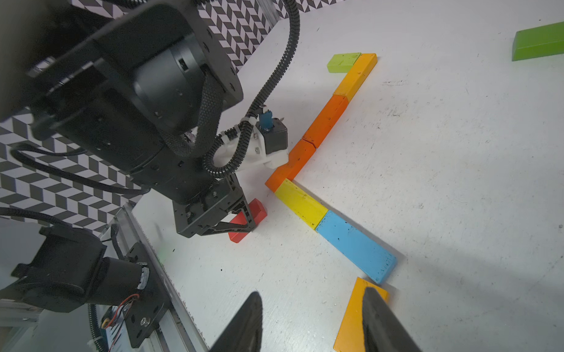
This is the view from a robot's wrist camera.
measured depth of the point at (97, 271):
11.6 inches.
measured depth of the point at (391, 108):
10.7 inches.
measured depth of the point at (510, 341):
4.8 inches.
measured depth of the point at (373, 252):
7.2 inches.
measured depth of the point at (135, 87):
5.6 inches.
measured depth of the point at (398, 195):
8.2 inches.
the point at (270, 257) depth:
9.8 inches.
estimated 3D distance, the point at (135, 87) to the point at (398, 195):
9.4 inches.
